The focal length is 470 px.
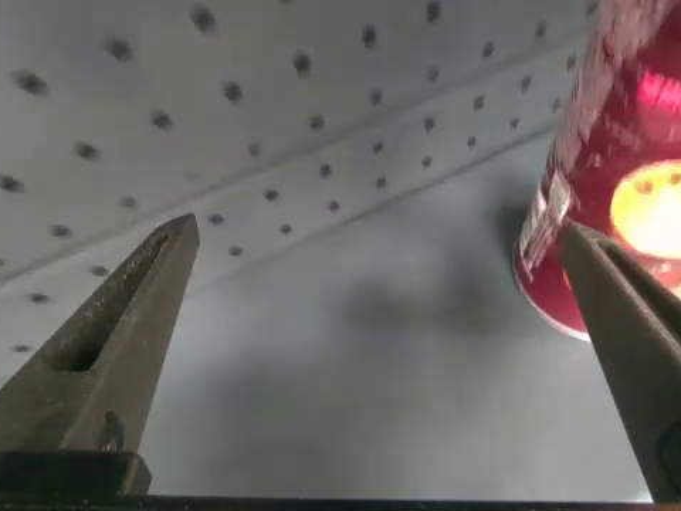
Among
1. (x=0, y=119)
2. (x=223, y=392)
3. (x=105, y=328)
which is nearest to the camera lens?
(x=105, y=328)

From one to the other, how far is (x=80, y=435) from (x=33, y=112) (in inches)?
3.86

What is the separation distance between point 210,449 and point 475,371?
4.26 inches

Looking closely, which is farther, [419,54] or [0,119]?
[419,54]

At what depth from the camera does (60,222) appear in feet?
0.513

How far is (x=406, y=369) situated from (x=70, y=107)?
14.6 centimetres

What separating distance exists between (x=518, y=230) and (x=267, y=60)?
135 mm

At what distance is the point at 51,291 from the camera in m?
0.177

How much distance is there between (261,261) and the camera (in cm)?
21.8

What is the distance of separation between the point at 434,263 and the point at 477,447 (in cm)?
7.9

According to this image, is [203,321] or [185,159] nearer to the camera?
[185,159]

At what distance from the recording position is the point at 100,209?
15.9 cm

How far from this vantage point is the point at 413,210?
0.739 ft

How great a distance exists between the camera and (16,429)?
6.8 cm

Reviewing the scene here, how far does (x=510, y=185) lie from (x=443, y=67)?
0.076 metres

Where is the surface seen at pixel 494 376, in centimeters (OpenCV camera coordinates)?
(6.1, 4.8, 18.2)

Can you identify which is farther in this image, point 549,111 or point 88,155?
point 549,111

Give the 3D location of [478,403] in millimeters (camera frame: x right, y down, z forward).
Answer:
(53, 57, 178)

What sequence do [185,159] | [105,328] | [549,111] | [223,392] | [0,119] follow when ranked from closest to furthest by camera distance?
1. [105,328]
2. [0,119]
3. [185,159]
4. [223,392]
5. [549,111]

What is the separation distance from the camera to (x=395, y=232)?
0.723 ft

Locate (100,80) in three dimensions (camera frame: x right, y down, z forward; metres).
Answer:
(-0.066, -0.048, 0.128)

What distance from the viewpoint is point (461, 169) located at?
0.233 meters

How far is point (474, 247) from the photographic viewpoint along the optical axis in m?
0.212
